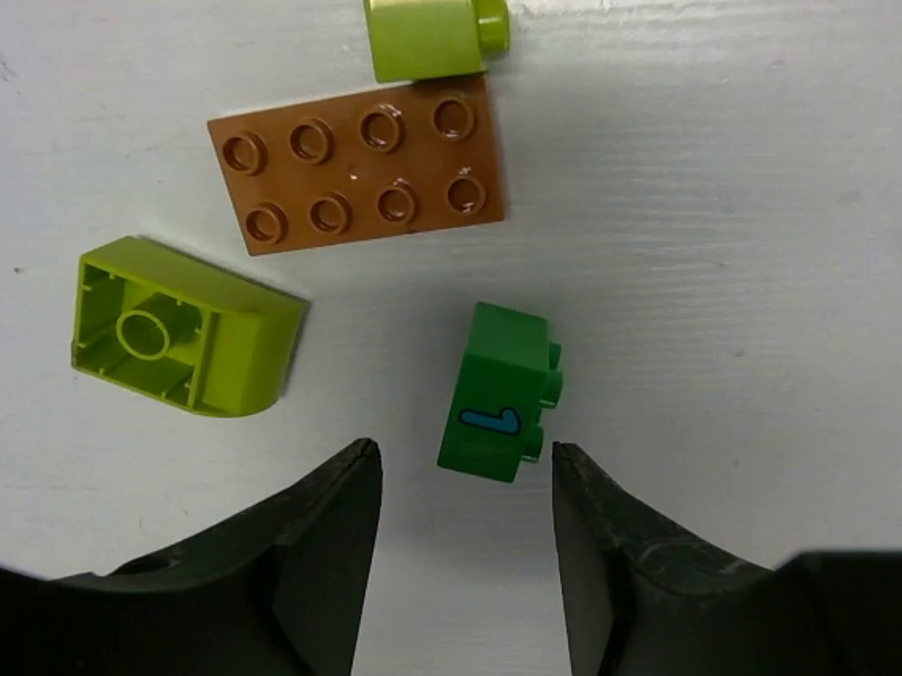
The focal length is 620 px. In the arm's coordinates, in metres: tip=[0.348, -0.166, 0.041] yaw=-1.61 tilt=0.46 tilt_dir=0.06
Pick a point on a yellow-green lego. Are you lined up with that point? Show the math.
Yellow-green lego: pixel (173, 328)
Spot straight below the gripper: (464, 456)
Gap right in the image ≈ -0.071 m
Gap up in the image ≈ 0.028 m
Image right, in the arm's axes = (cos(yaw), sin(yaw)) = (cos(-1.61), sin(-1.61)) = (-0.039, -0.999)
Image up, in the arm's axes = (-sin(yaw), cos(yaw)) = (0.999, -0.039)
Move = gap right × image right + gap up × image up = -0.071 × (-0.039, -0.999) + 0.028 × (0.999, -0.039) = (0.031, 0.070) m
Target = tip + move = (0.348, -0.166) + (0.031, 0.070) = (0.379, -0.096) m
Distance to move = √(0.031² + 0.070²) = 0.077 m
Lined up (within 0.02 m)? 0.077 ≥ 0.02, so no
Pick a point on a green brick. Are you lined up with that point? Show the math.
Green brick: pixel (510, 375)
Spot straight below the gripper: (464, 456)
Gap right in the image ≈ 0.011 m
Gap up in the image ≈ 0.022 m
Image right, in the arm's axes = (cos(yaw), sin(yaw)) = (cos(-1.61), sin(-1.61)) = (-0.039, -0.999)
Image up, in the arm's axes = (-sin(yaw), cos(yaw)) = (0.999, -0.039)
Move = gap right × image right + gap up × image up = 0.011 × (-0.039, -0.999) + 0.022 × (0.999, -0.039) = (0.022, -0.012) m
Target = tip + move = (0.348, -0.166) + (0.022, -0.012) = (0.370, -0.178) m
Distance to move = √(0.022² + (-0.012)²) = 0.025 m
Lined up (within 0.02 m)? 0.025 ≥ 0.02, so no
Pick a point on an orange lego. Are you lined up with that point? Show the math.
Orange lego: pixel (397, 159)
Spot straight below the gripper: (464, 456)
Gap right in the image ≈ -0.015 m
Gap up in the image ≈ 0.066 m
Image right, in the arm's axes = (cos(yaw), sin(yaw)) = (cos(-1.61), sin(-1.61)) = (-0.039, -0.999)
Image up, in the arm's axes = (-sin(yaw), cos(yaw)) = (0.999, -0.039)
Move = gap right × image right + gap up × image up = -0.015 × (-0.039, -0.999) + 0.066 × (0.999, -0.039) = (0.067, 0.012) m
Target = tip + move = (0.348, -0.166) + (0.067, 0.012) = (0.415, -0.154) m
Distance to move = √(0.067² + 0.012²) = 0.068 m
Lined up (within 0.02 m)? 0.068 ≥ 0.02, so no
